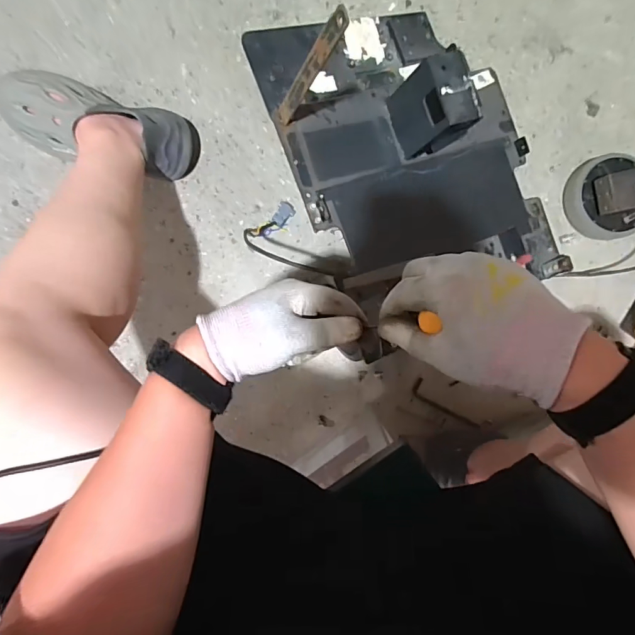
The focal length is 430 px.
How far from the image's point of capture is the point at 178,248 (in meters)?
0.778

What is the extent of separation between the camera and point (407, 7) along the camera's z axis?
0.751 metres

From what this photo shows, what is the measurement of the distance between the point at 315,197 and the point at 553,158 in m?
0.476

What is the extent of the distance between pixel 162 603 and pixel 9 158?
801mm

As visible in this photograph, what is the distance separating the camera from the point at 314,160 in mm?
601

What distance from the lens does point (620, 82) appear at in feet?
2.418

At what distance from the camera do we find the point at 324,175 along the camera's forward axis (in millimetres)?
605

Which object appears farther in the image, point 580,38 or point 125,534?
point 580,38

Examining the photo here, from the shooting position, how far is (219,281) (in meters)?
0.772

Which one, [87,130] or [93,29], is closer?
[87,130]

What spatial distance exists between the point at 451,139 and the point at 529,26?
0.287 m

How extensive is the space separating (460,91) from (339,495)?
53.0 cm

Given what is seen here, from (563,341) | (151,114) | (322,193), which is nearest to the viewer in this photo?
(563,341)

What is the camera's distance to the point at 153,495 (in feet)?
1.000

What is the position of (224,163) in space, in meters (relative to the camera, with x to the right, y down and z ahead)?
(-0.165, -0.277, 0.770)

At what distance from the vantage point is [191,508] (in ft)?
1.054

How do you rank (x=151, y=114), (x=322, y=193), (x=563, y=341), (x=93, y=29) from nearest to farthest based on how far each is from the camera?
(x=563, y=341), (x=322, y=193), (x=151, y=114), (x=93, y=29)

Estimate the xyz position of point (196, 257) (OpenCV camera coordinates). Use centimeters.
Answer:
(-21.5, -10.9, 77.8)

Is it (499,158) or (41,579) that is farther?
(499,158)

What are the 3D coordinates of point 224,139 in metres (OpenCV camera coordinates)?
(-0.163, -0.318, 0.766)

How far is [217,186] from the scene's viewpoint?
774mm

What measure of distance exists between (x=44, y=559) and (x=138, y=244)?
384mm

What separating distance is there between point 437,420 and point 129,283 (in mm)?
585
